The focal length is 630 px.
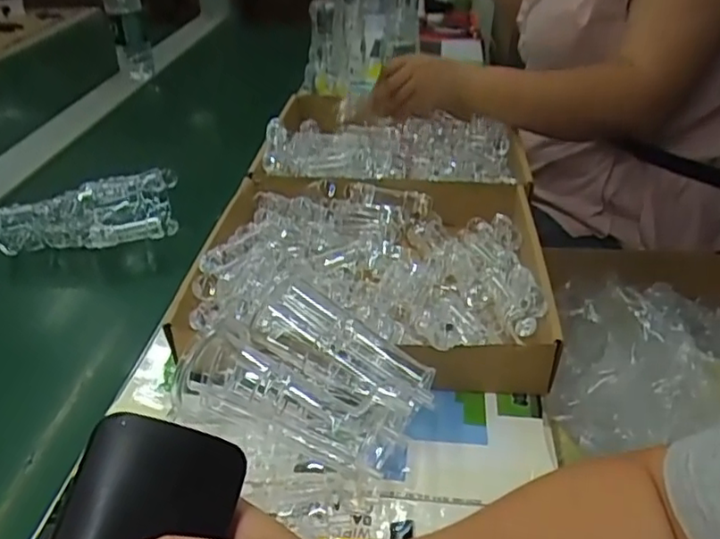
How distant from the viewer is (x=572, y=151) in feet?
2.92

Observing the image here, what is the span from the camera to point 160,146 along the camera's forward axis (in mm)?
1251

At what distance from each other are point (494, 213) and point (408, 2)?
0.69 metres

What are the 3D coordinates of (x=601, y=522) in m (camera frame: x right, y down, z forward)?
(0.127, 0.133, 0.326)

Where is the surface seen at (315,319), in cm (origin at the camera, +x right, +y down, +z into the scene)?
(-3.1, 3.5, 44.0)

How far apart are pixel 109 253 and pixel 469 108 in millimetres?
498

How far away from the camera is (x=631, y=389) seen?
0.68 meters

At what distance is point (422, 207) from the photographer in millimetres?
686

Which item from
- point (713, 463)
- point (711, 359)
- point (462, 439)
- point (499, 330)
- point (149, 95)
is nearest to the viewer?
point (713, 463)

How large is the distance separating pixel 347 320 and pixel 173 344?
5.93 inches

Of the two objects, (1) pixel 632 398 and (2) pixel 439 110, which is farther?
(2) pixel 439 110

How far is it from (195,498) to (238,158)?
1.11 m

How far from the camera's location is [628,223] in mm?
912

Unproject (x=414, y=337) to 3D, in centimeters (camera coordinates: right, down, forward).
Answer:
(4.1, 5.1, 46.9)

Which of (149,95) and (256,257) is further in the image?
(149,95)

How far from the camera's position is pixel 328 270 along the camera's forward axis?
1.919ft

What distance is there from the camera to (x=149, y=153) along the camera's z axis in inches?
48.69

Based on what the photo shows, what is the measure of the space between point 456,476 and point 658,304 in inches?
19.38

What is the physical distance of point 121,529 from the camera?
8.13 inches

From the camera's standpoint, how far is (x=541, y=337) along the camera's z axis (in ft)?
1.69

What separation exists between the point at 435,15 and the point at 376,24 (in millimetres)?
160

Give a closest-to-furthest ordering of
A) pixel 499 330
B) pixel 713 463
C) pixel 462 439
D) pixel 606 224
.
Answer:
pixel 713 463 → pixel 462 439 → pixel 499 330 → pixel 606 224

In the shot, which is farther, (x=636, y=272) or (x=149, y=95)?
(x=149, y=95)
